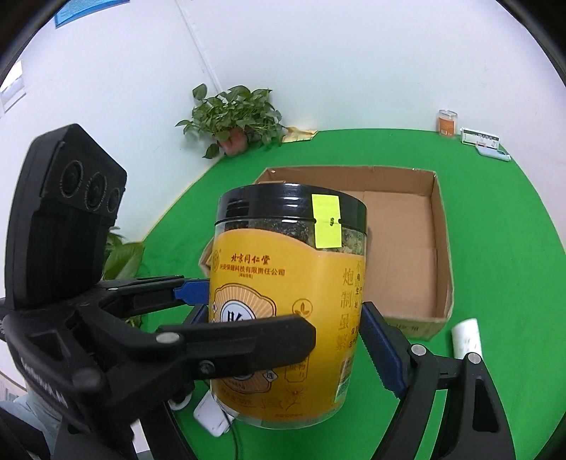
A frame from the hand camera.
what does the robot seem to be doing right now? picking up a jar
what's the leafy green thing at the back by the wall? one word plant
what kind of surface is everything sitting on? a green tabletop
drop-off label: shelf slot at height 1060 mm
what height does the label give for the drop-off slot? 1060 mm
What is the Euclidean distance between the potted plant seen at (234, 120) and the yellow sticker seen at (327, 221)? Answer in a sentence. Measured in 3D, the distance from the potted plant seen at (234, 120) to the yellow sticker seen at (327, 221) is 96.1 cm.
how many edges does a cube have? 12 edges
